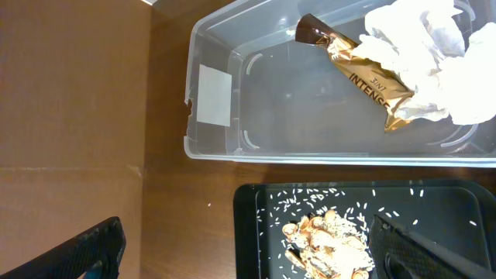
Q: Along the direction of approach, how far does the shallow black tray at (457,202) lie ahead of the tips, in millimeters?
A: 112 millimeters
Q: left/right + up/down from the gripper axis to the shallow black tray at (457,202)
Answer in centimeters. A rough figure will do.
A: Right by 19 centimeters, then down by 8 centimeters
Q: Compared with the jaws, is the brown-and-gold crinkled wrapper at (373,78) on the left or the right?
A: Right
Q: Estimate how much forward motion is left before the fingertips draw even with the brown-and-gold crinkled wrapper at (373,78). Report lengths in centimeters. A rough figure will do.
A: 19 centimeters
